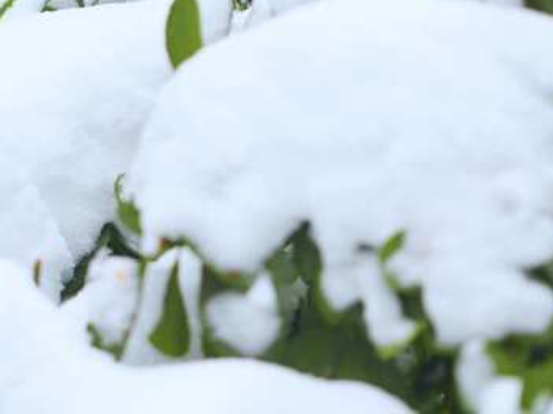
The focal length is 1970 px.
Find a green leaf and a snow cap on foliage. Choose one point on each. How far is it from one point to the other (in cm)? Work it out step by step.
Green leaf: at (172, 321), depth ~ 70.8 cm
Snow cap on foliage: at (386, 148), depth ~ 67.1 cm
Gap across the image ~ 9.6 cm
Depth gap = 70.8 - 67.1 = 3.7 cm
Distance = sqrt(gap across the image**2 + depth gap**2) = sqrt(9.6**2 + 3.7**2) = 10.3 cm
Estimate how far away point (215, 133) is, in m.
0.69
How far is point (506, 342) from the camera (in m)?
0.66
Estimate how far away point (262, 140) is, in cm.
68.3
